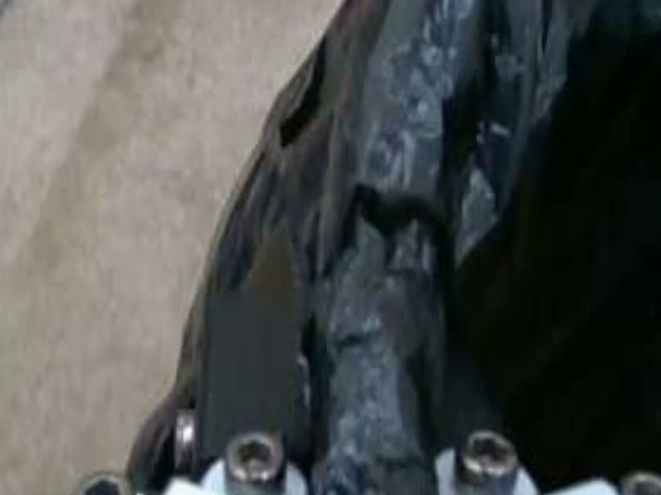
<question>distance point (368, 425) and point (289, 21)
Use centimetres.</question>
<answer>65.5 cm</answer>
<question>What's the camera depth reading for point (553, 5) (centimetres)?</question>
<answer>13.9 cm</answer>
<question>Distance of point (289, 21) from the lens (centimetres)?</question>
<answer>72.7 cm</answer>
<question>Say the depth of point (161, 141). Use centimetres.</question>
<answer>61.3 cm</answer>
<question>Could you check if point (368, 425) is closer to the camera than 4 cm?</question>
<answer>no</answer>
